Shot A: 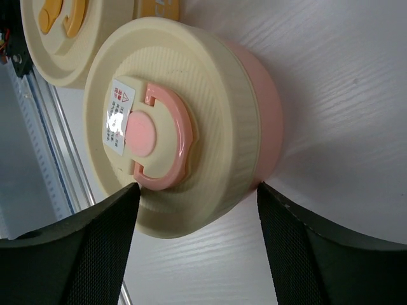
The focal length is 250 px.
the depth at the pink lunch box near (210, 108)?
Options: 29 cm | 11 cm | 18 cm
11 cm
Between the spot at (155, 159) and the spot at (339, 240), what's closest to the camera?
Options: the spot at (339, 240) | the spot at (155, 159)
the spot at (339, 240)
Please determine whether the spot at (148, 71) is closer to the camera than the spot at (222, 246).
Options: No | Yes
Yes
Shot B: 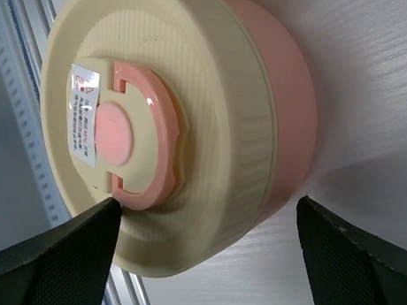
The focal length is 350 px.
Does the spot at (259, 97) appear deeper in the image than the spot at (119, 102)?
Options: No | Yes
No
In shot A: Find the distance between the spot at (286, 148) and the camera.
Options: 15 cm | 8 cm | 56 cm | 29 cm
15 cm
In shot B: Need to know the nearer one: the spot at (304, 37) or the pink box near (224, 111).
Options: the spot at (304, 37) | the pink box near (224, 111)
the pink box near (224, 111)
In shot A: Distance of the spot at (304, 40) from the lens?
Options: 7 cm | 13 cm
13 cm
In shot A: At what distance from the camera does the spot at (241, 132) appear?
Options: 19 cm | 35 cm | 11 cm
11 cm
